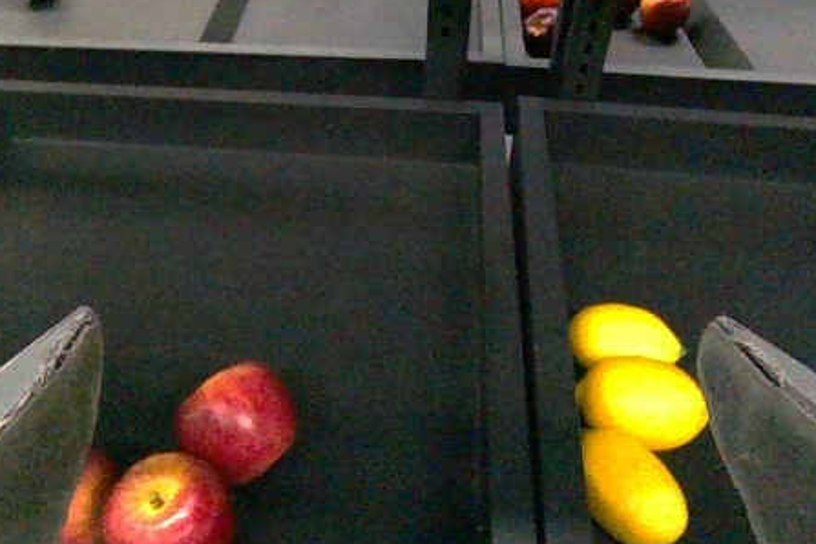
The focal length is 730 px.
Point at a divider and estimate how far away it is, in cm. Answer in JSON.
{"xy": [513, 280], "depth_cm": 61.2}
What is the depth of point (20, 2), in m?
1.292
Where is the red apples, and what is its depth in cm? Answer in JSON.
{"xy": [234, 420], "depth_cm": 49.2}
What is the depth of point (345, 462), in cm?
52.5
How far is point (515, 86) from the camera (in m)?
0.888
